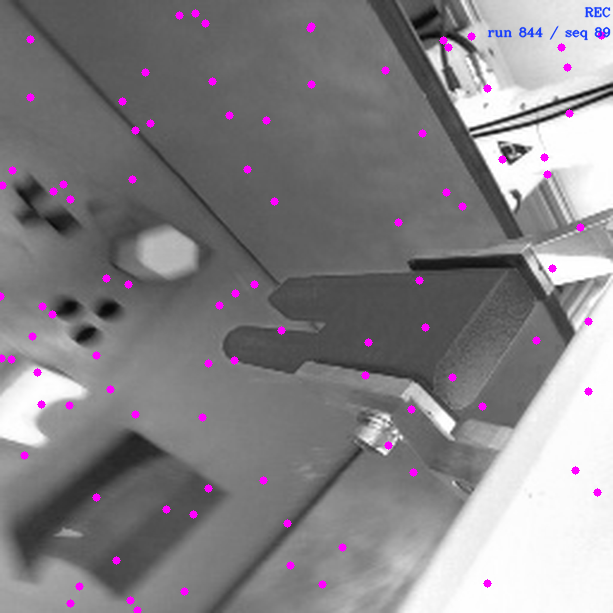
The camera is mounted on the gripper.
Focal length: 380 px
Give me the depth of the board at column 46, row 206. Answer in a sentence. The distance from the camera to the board at column 46, row 206 is 320 mm.
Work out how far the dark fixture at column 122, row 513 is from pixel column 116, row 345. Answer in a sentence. Going straight from the dark fixture at column 122, row 513 to pixel column 116, row 345 covers 190 mm.
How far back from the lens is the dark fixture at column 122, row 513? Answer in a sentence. Seen from the camera, the dark fixture at column 122, row 513 lies at a depth of 391 mm.
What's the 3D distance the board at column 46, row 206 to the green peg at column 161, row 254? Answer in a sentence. The distance separating the board at column 46, row 206 and the green peg at column 161, row 254 is roughly 90 mm.
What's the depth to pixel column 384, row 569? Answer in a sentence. Pixel column 384, row 569 is at a depth of 469 mm.
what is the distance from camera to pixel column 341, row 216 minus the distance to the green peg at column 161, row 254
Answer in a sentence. Relative to the green peg at column 161, row 254, pixel column 341, row 216 is further back by 116 mm.
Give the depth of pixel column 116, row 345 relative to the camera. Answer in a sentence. Pixel column 116, row 345 sits 343 mm from the camera.
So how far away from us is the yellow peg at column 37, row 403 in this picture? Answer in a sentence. Along the camera's viewing axis, the yellow peg at column 37, row 403 is 269 mm out.
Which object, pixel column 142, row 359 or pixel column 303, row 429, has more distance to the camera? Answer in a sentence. From the camera's viewpoint, the farther of pixel column 142, row 359 and pixel column 303, row 429 is pixel column 303, row 429.
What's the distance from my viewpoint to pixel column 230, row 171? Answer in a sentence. Pixel column 230, row 171 is at a depth of 406 mm.
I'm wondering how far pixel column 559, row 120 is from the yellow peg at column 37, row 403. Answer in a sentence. A straight line from the yellow peg at column 37, row 403 to pixel column 559, row 120 would be 517 mm long.
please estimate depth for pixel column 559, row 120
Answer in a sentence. Pixel column 559, row 120 has a depth from the camera of 457 mm.
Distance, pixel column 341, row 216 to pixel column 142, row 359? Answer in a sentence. The Euclidean distance from pixel column 341, row 216 to pixel column 142, row 359 measures 228 mm.
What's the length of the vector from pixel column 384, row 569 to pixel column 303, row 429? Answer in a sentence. Going straight from pixel column 384, row 569 to pixel column 303, row 429 covers 185 mm.
